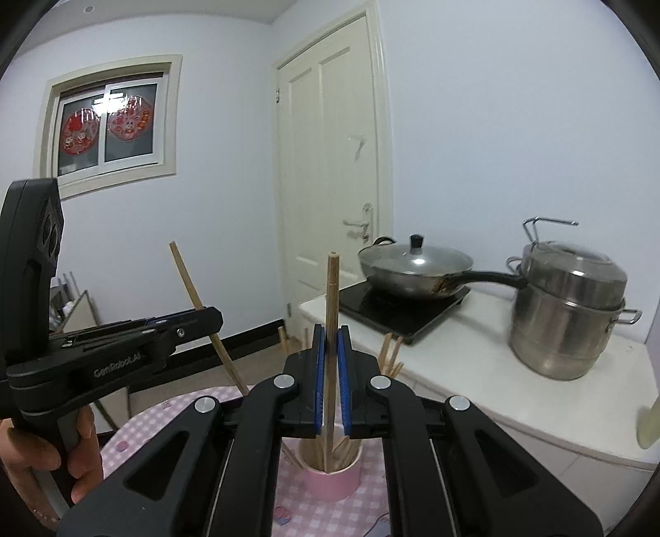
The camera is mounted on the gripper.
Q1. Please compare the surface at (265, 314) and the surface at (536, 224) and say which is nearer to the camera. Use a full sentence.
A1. Between the surface at (265, 314) and the surface at (536, 224), the lens is nearest to the surface at (536, 224).

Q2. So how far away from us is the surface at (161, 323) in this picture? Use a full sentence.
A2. Measured from the camera, the surface at (161, 323) is 4.7 inches away.

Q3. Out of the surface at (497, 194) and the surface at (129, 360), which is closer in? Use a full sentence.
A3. When the surface at (497, 194) and the surface at (129, 360) are compared by distance to the camera, the closer is the surface at (129, 360).

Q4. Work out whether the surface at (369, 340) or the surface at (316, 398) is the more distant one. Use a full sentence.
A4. When the surface at (369, 340) and the surface at (316, 398) are compared by camera distance, the farther is the surface at (369, 340).

